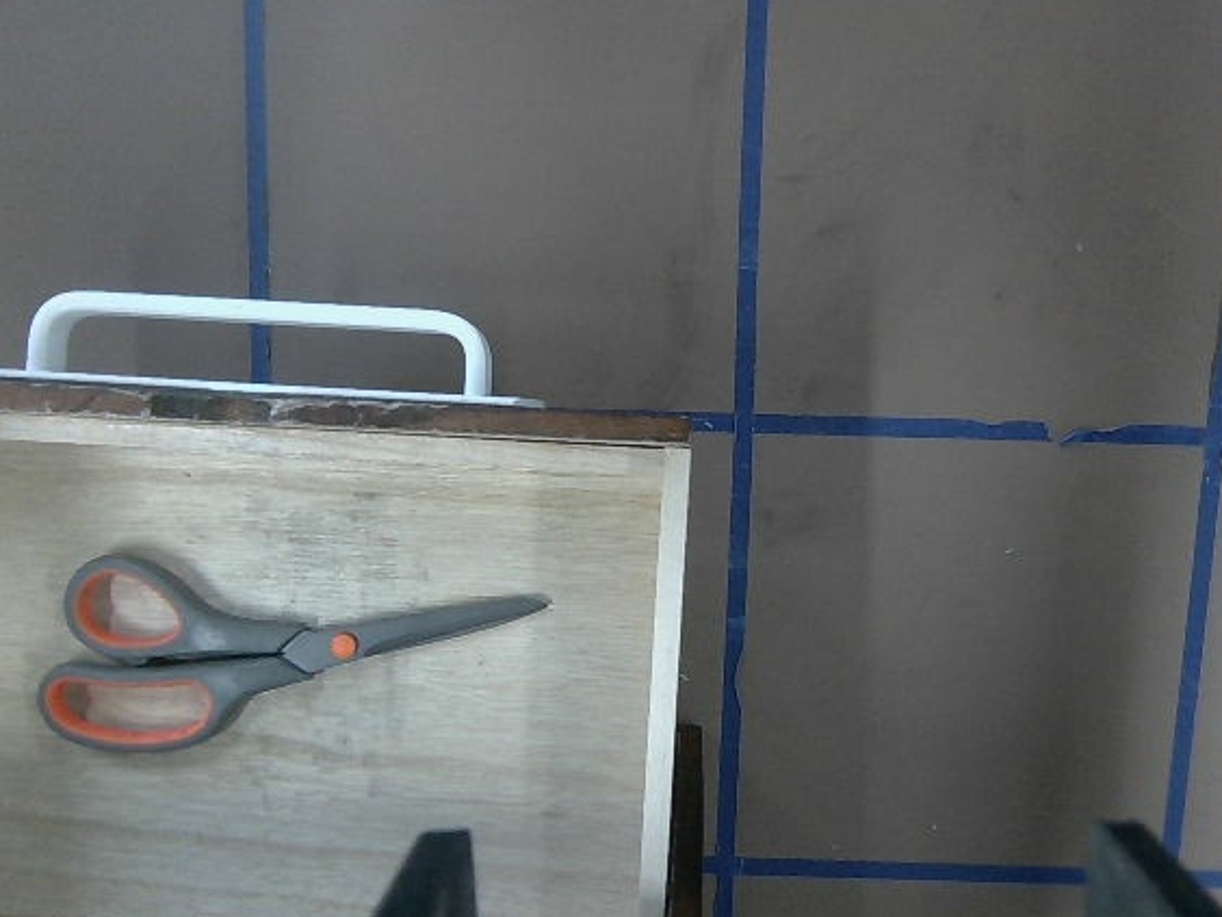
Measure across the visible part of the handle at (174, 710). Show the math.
True size ≈ 3.2 cm
Endpoints: (173, 667), (176, 747)
Apparent size = √((176 - 173)² + (747 - 667)²) = 80 px
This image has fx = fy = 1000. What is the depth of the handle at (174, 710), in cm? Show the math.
Distance from the camera = focal length × true size / apparent size = 1000 × 3.2 / 80 = 40.0 cm
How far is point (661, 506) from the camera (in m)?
0.36
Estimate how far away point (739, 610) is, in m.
0.52
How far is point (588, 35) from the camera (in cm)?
48.2
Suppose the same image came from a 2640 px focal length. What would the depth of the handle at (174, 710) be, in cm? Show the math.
Distance from the camera = focal length × true size / apparent size = 2640 × 3.2 / 80 = 105.6 cm
